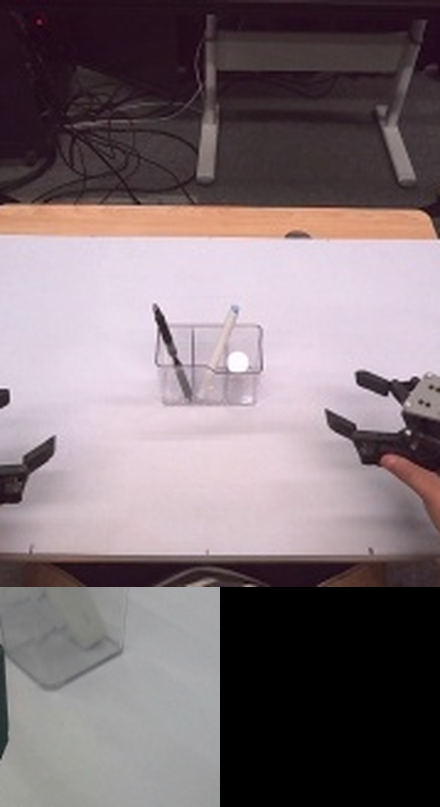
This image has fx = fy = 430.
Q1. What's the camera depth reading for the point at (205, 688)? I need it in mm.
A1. 236

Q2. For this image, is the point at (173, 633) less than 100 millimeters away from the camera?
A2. Nope.

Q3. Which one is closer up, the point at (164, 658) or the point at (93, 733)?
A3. point at (93, 733)

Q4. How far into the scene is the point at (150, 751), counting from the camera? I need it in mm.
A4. 204

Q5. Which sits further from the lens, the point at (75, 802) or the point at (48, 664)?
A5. point at (48, 664)

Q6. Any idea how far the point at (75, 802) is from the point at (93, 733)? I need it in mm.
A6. 38

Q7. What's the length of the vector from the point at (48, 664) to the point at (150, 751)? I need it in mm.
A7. 66

